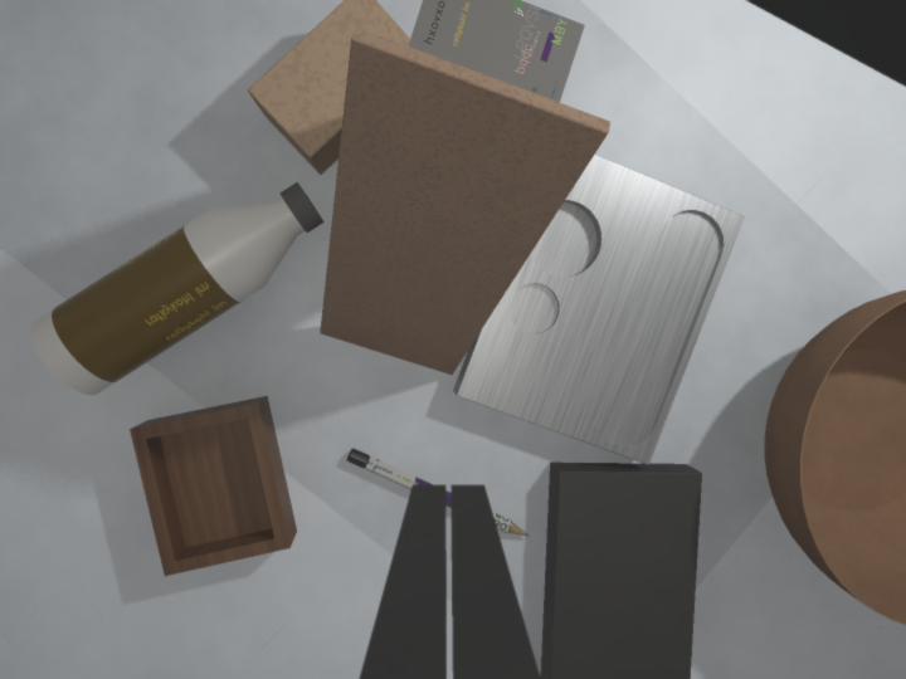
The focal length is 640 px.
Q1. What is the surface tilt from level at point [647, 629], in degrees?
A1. 0

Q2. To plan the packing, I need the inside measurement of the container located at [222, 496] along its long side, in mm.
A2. 82

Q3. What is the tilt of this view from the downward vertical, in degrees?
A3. 6

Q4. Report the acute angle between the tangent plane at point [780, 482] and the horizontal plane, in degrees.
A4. 83

